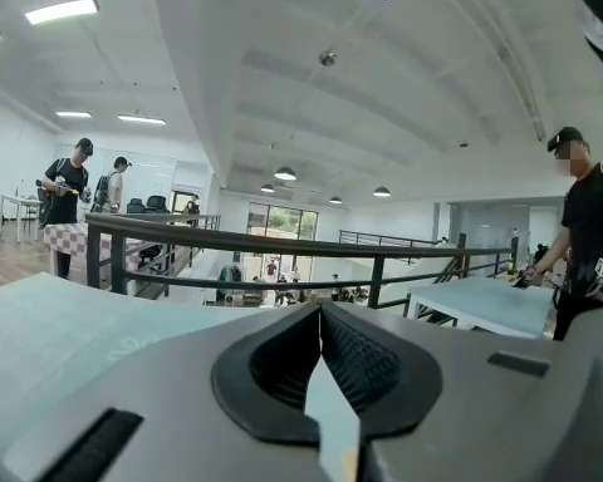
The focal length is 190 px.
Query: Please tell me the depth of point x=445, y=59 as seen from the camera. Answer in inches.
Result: 57 inches
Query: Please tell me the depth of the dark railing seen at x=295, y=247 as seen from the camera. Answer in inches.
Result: 36 inches
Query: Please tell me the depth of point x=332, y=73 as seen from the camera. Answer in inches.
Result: 92 inches
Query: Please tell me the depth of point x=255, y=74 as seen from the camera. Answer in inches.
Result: 99 inches
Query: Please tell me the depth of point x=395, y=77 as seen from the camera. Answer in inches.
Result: 83 inches
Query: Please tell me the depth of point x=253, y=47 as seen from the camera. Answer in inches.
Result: 75 inches
